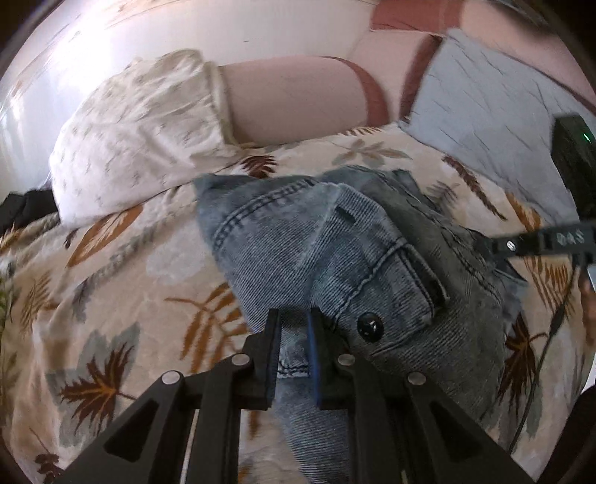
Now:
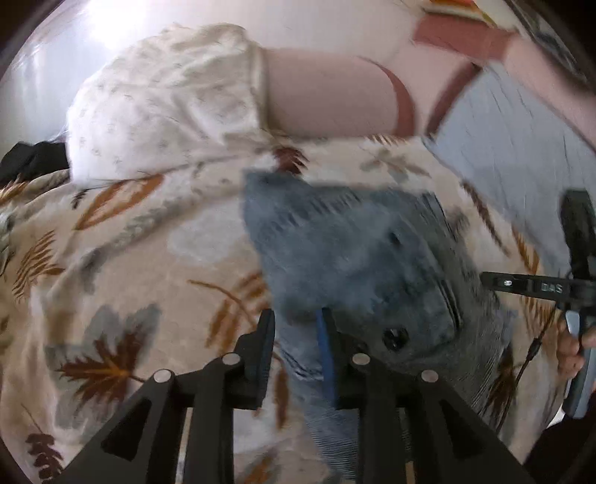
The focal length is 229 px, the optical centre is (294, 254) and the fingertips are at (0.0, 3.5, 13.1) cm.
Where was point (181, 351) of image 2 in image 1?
[160, 365]
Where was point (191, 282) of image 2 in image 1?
[168, 300]
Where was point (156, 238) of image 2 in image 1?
[136, 263]
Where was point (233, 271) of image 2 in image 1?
[205, 283]
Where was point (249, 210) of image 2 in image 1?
[202, 222]
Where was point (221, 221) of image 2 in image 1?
[194, 238]
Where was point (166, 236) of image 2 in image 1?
[144, 261]
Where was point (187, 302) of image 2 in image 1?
[164, 319]
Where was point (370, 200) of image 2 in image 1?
[324, 182]
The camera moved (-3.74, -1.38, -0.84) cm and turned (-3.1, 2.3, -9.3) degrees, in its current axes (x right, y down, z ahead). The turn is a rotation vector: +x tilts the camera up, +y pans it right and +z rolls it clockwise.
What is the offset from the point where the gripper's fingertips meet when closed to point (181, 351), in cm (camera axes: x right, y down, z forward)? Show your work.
In image 1: (160, 365)
Lens distortion: too large to triangulate
Depth by eye ≈ 15.3 cm
Right of the camera ≈ -8.8 cm
Down from the camera ≈ 7.6 cm
From the fingertips = (right, down, depth) - fingertips = (-8.8, 7.6, 15.3) - (0.0, 3.5, 13.1) = (-8.8, 4.1, 2.2) cm
Between the fingers? no
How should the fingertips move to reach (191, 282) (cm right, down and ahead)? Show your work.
In image 1: (168, 300)
Lens distortion: too large to triangulate
Depth by eye ≈ 19.5 cm
Right of the camera ≈ -9.5 cm
Down from the camera ≈ 2.5 cm
From the fingertips = (right, down, depth) - fingertips = (-9.5, 2.5, 19.5) - (0.0, 3.5, 13.1) = (-9.5, -1.0, 6.4) cm
Between the fingers? no
